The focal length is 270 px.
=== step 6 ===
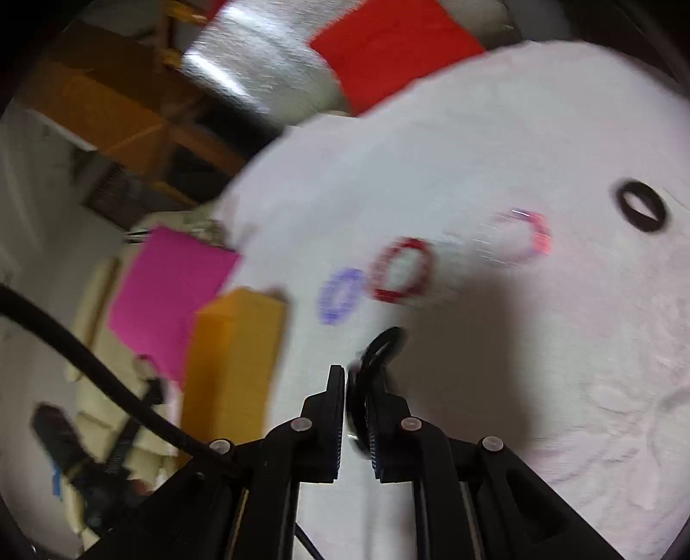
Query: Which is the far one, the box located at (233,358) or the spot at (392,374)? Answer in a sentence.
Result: When the box located at (233,358) and the spot at (392,374) are compared by camera distance, the farther is the box located at (233,358).
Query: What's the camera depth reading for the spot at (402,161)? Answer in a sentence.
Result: From the viewpoint of this photo, the spot at (402,161) is 29.6 cm away.
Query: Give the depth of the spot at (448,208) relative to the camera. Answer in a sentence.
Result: The camera is separated from the spot at (448,208) by 21.6 cm.
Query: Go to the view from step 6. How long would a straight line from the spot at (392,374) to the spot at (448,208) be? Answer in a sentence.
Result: The straight-line distance between the spot at (392,374) and the spot at (448,208) is 15.1 cm.
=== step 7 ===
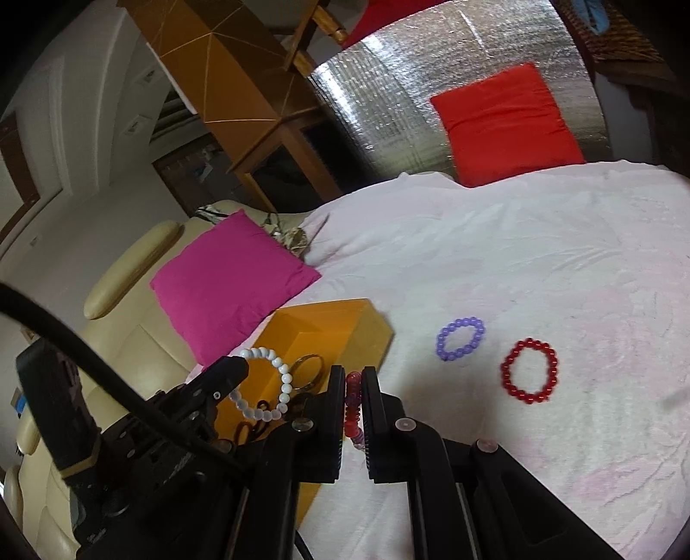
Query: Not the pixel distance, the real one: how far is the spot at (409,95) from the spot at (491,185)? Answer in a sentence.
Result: From the spot at (409,95) to the spot at (491,185) it is 52.2 cm.
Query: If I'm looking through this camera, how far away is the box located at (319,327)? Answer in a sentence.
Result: The distance between the camera and the box located at (319,327) comes out to 41.3 cm.
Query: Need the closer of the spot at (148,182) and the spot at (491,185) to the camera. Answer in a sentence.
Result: Looking at the spot at (148,182) and the spot at (491,185), the camera sits closer to the spot at (491,185).
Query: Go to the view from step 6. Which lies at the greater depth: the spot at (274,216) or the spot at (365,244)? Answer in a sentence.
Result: In terms of distance to the camera, between the spot at (274,216) and the spot at (365,244) the larger belongs to the spot at (274,216).
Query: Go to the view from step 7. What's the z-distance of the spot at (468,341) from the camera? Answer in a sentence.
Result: The spot at (468,341) has a depth from the camera of 26.0 cm.
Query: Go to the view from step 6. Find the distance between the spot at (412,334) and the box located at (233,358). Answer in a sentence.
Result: The real-world distance between the spot at (412,334) and the box located at (233,358) is approximately 18.4 cm.
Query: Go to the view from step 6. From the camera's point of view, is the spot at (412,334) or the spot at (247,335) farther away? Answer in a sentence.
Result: Seen from the camera, of the spot at (247,335) and the spot at (412,334) the further one is the spot at (247,335).
